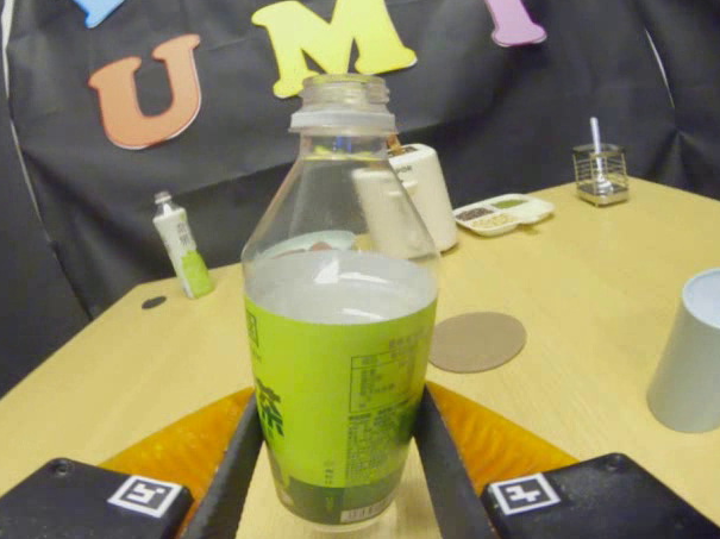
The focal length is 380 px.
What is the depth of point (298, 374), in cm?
9.9
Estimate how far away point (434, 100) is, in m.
0.782
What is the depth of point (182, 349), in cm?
43.6
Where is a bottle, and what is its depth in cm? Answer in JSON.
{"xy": [338, 325], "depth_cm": 9.4}
